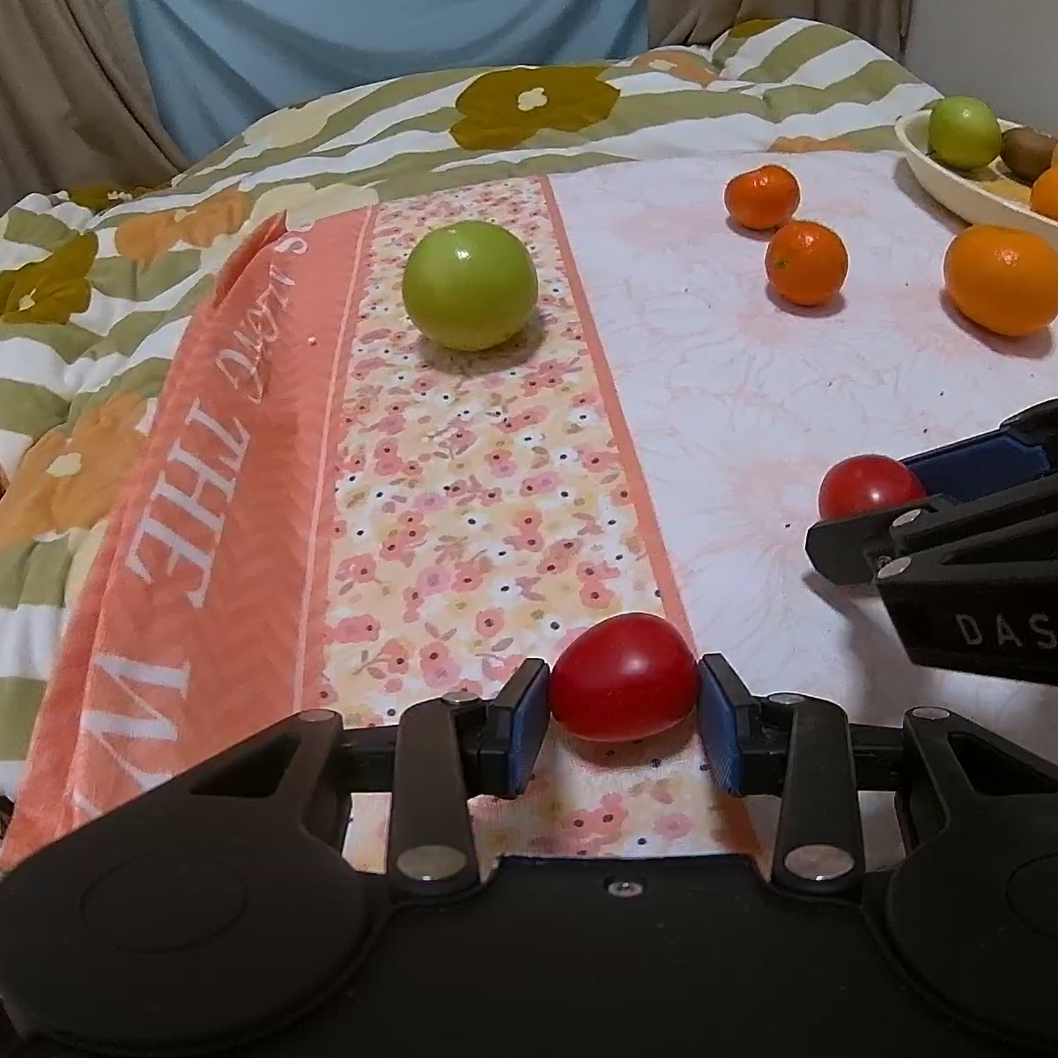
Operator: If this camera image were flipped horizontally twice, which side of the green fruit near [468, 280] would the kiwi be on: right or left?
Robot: Right
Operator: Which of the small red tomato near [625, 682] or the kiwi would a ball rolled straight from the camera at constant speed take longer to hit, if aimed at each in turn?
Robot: The kiwi
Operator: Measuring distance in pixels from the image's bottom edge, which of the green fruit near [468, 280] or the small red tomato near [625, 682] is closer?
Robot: The small red tomato
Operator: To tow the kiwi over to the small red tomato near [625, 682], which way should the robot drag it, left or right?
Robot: Left
